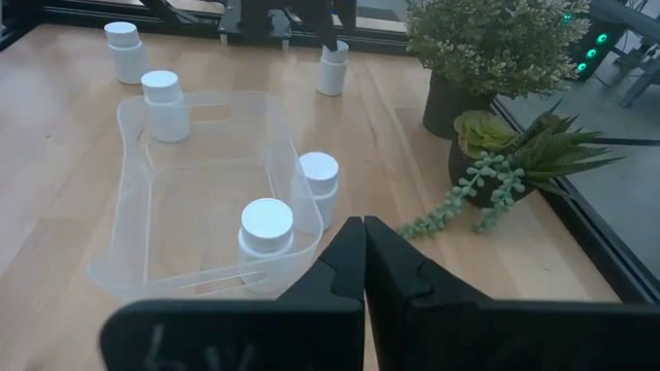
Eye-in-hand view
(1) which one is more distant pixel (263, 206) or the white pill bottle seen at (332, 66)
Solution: I'd go with the white pill bottle seen at (332, 66).
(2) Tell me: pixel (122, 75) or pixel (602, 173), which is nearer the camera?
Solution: Going with pixel (122, 75).
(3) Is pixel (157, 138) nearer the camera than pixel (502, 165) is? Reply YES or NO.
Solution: NO.
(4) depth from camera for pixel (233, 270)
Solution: Pixel (233, 270) sits about 7.8 inches away.
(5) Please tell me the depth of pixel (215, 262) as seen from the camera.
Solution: The camera is 11.1 inches from pixel (215, 262).
